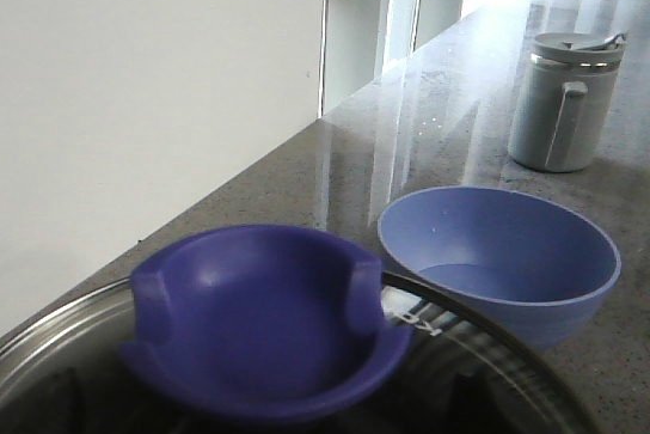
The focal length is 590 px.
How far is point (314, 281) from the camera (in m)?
0.14
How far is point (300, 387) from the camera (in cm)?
11.4
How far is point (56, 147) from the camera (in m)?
0.40
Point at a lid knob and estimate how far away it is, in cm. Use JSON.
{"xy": [267, 322], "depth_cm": 13.1}
